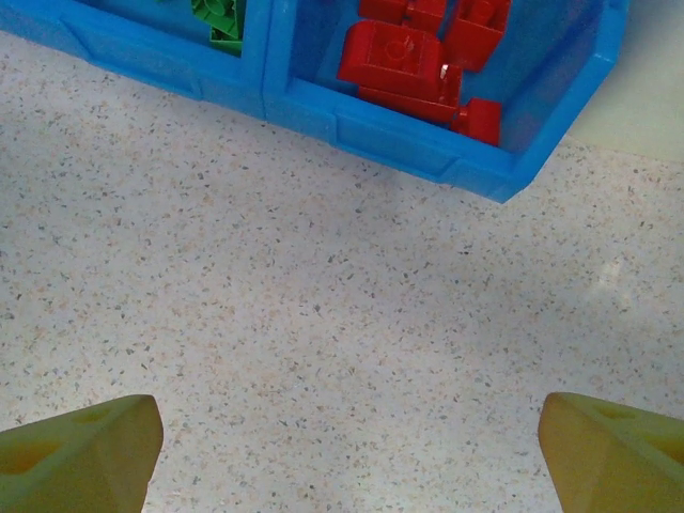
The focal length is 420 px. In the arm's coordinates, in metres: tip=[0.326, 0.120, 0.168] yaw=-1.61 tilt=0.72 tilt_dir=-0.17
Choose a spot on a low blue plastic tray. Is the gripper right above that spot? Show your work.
Low blue plastic tray: at (557, 52)
Spot straight below the gripper: (319, 386)
Error right in the image ≈ 0.119 m
Error up in the image ≈ 0.167 m
Image right, in the arm's axes = (cos(yaw), sin(yaw)) = (cos(-1.61), sin(-1.61)) = (-0.039, -0.999)
Image up, in the arm's axes = (-sin(yaw), cos(yaw)) = (0.999, -0.039)
Move = error right * image right + error up * image up = 0.119 * (-0.039, -0.999) + 0.167 * (0.999, -0.039) = (0.162, -0.125) m
New position = tip + move = (0.326, 0.120) + (0.162, -0.125) = (0.488, -0.005) m
Length of the move = sqrt(0.162^2 + (-0.125)^2) = 0.205 m
Lined up (within 0.02 m)? 0.205 >= 0.02, so no
